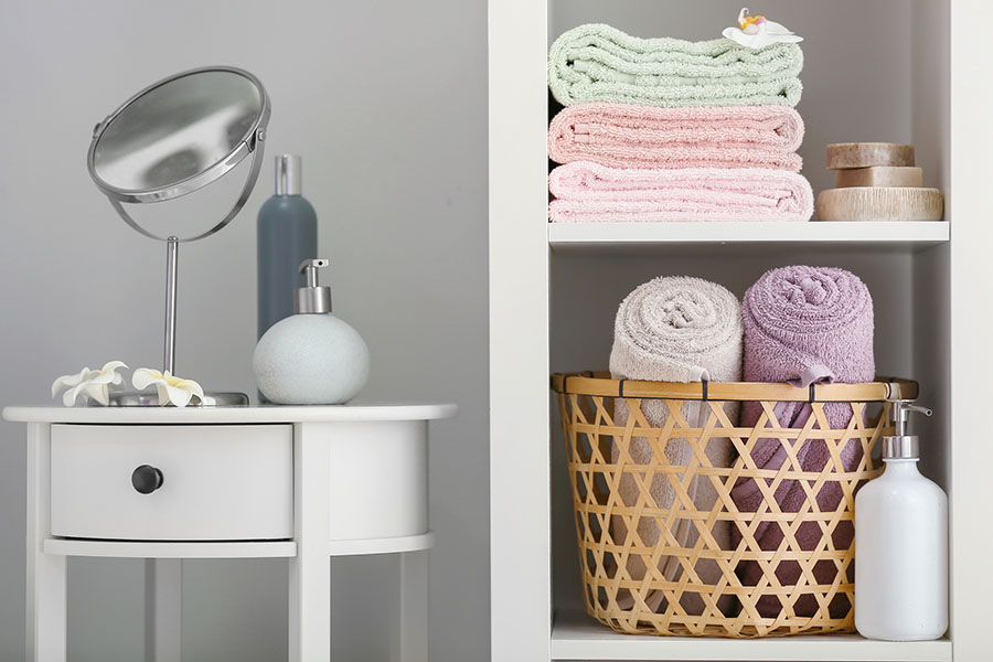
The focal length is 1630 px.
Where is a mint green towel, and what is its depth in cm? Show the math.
Pixel: (670, 70)
Endpoints: (548, 65), (798, 78)
Size in pixels = √((798 − 548)² + (78 − 65)²) = 250 px
Physical size ≈ 21.8 cm
Distance = focal length × physical size ÷ size in pixels = 1630 × 21.8 ÷ 250 = 142.1 cm
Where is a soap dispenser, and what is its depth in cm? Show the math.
Pixel: (901, 545)
Endpoints: (899, 640), (901, 399)
Size in pixels = √((901 − 899)² + (640 − 399)²) = 241 px
Physical size ≈ 19.9 cm
Distance = focal length × physical size ÷ size in pixels = 1630 × 19.9 ÷ 241 = 134.6 cm
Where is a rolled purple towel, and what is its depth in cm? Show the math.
Pixel: (804, 355)
Endpoints: (775, 614), (814, 269)
Size in pixels = √((814 − 775)² + (614 − 269)²) = 347 px
Physical size ≈ 29.1 cm
Distance = focal length × physical size ÷ size in pixels = 1630 × 29.1 ÷ 347 = 136.7 cm
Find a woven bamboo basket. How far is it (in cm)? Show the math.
Pixel: (711, 558)
Endpoints: (572, 492), (853, 515)
Size in pixels = √((853 − 572)² + (515 − 492)²) = 282 px
Physical size ≈ 23.9 cm
Distance = focal length × physical size ÷ size in pixels = 1630 × 23.9 ÷ 282 = 138.1 cm
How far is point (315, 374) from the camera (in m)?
1.424
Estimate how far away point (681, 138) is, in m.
1.419
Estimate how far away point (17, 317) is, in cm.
179.0
